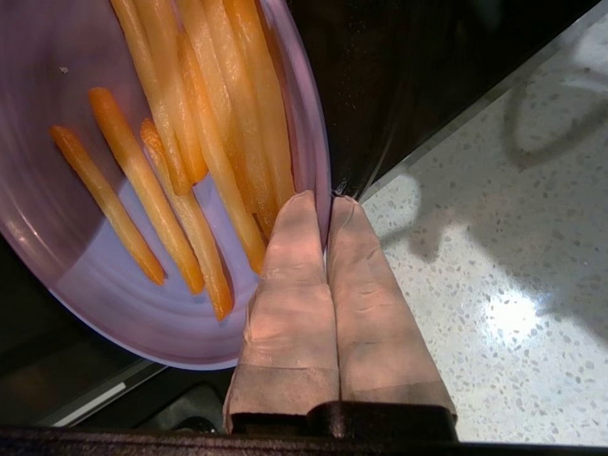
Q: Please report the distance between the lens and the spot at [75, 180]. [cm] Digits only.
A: 19.6
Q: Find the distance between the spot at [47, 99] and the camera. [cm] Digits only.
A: 17.6
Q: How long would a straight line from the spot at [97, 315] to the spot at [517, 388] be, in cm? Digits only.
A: 21.7
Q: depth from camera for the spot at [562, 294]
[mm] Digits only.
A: 189
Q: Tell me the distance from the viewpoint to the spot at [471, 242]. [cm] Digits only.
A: 20.5
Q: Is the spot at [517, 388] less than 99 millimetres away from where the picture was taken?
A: No.
